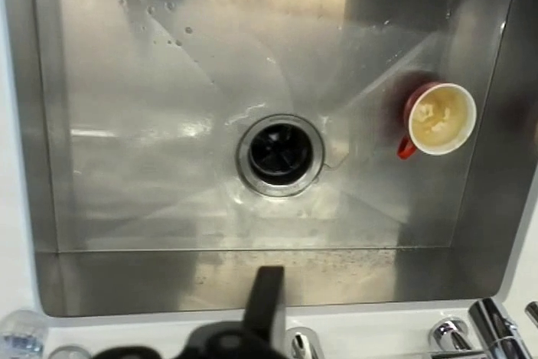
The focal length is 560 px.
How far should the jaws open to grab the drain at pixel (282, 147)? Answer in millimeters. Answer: 114mm
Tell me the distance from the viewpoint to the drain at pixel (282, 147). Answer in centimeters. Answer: 74.4cm
